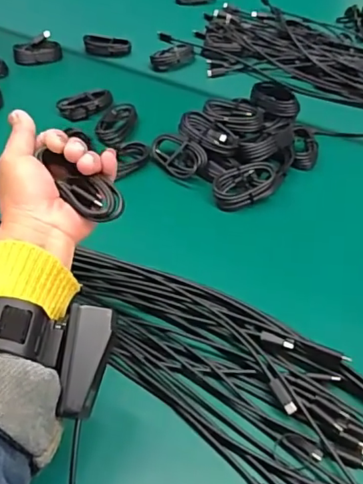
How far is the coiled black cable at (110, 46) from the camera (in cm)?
83.9
